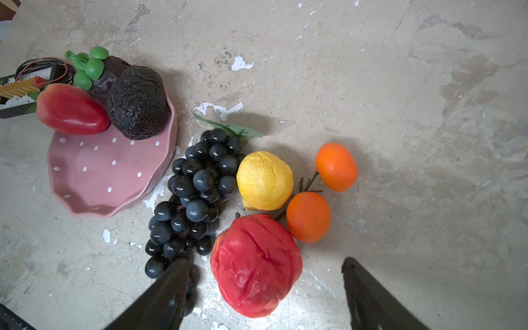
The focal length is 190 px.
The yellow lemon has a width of 52 millimetres.
